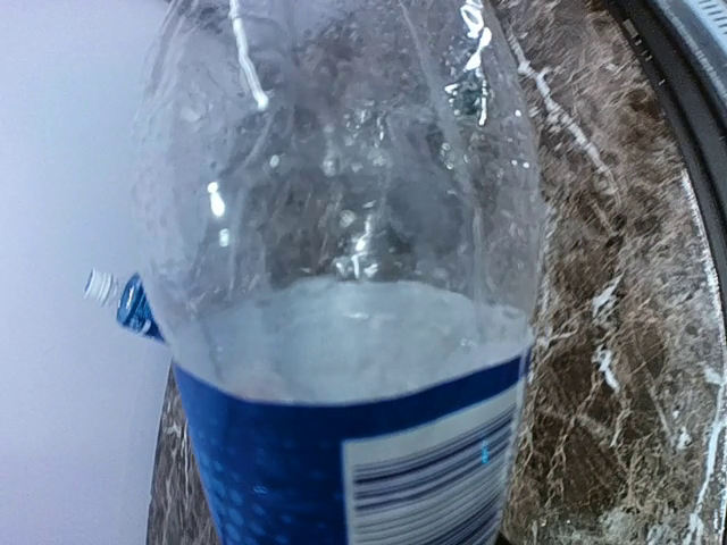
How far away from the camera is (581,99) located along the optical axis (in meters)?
0.281

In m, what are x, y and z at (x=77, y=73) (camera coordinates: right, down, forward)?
(-0.520, -0.377, 0.535)

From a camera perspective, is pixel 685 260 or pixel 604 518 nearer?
pixel 604 518

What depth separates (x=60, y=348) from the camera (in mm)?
482

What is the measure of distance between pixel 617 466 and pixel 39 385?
695 mm

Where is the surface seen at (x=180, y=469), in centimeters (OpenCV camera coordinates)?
(-25.0, 28.0, 47.2)

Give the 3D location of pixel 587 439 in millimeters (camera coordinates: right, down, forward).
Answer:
(145, 103, 197)

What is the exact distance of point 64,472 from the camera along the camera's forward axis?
1.431ft

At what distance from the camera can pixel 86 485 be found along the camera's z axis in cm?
45.9

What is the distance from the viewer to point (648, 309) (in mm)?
200

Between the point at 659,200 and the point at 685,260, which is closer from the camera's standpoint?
the point at 685,260

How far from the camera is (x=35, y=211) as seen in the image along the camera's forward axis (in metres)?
0.474

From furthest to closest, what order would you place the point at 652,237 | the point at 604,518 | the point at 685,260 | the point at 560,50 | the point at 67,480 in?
the point at 67,480
the point at 560,50
the point at 652,237
the point at 685,260
the point at 604,518

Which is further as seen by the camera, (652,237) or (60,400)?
(60,400)

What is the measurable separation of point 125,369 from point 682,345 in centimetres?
70.8

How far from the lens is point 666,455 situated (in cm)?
15.9

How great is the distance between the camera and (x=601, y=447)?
0.189 m

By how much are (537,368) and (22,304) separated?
0.663 m

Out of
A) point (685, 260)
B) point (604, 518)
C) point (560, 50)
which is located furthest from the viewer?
point (560, 50)

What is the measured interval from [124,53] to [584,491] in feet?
3.111

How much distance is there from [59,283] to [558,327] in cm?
66.0

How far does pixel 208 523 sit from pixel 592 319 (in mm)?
471

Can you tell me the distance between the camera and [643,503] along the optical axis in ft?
0.515
